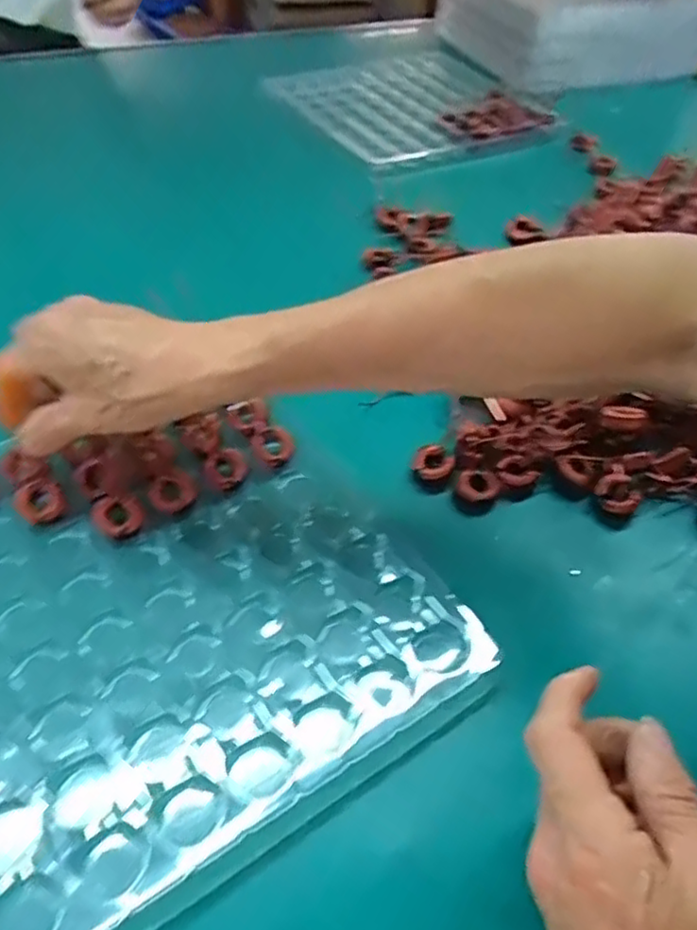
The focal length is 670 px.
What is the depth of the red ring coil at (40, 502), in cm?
39.7
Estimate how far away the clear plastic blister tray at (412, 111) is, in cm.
86.3
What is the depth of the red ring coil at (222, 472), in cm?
41.5
